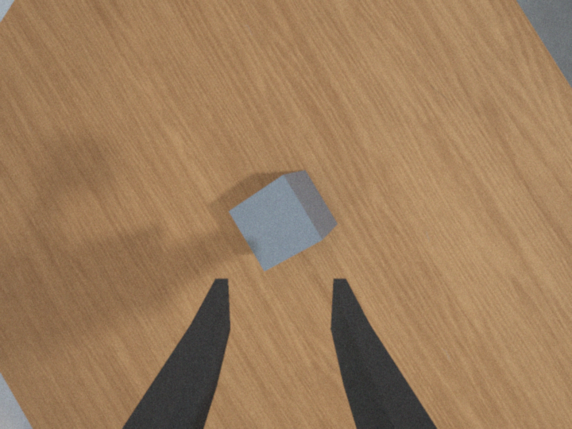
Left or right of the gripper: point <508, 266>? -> The answer is right.
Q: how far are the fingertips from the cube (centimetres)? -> Roughly 9.0 cm.
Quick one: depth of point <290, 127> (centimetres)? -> Looks like 25.4 cm.
